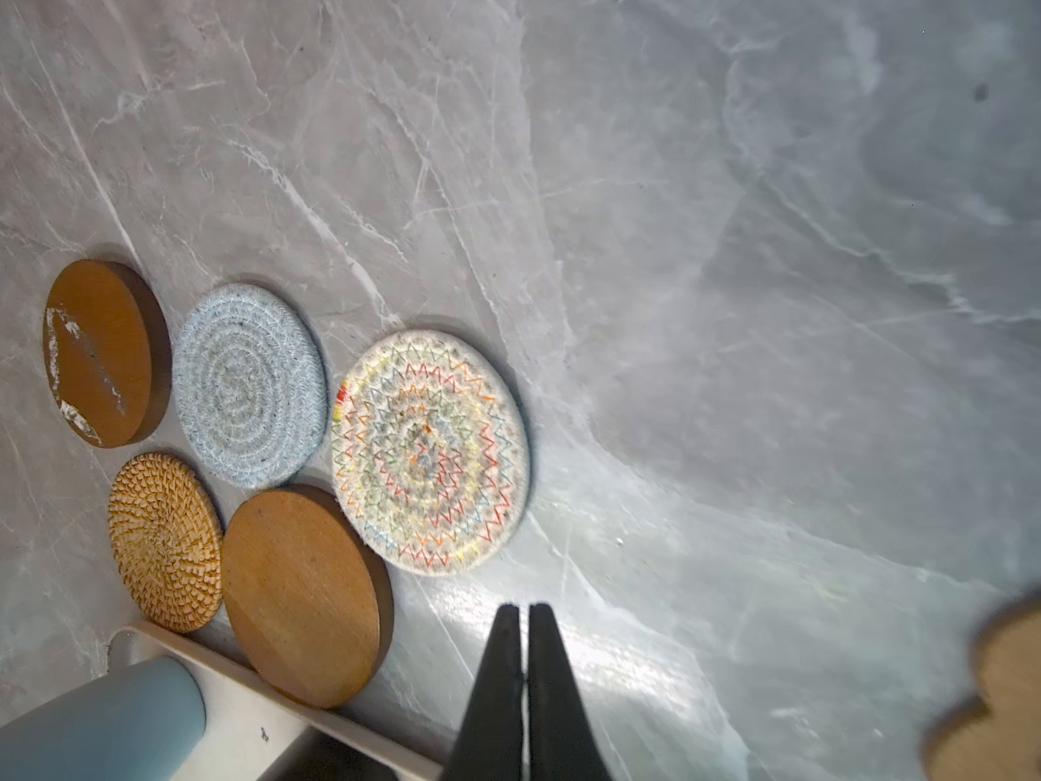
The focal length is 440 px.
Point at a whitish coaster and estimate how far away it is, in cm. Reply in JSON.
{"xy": [427, 449], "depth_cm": 20.4}
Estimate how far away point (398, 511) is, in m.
0.21
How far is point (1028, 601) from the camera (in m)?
0.14
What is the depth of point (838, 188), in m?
0.14
